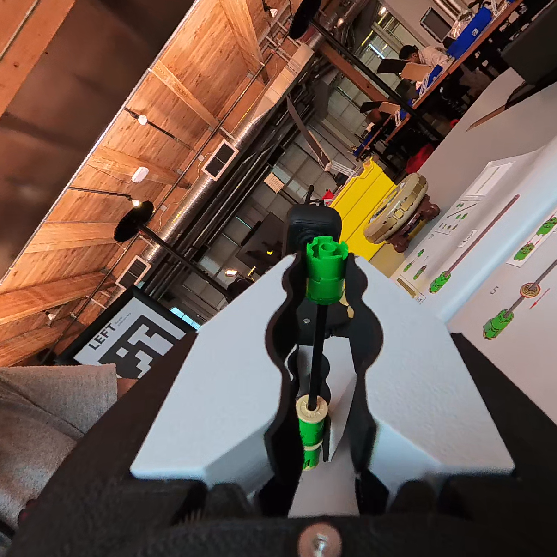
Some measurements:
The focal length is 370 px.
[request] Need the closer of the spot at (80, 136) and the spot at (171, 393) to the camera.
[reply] spot at (171, 393)
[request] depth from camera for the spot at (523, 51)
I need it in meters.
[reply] 0.4
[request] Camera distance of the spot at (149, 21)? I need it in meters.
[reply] 2.8
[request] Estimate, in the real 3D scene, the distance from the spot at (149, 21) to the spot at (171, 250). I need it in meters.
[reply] 1.6
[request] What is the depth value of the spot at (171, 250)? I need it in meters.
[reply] 3.1
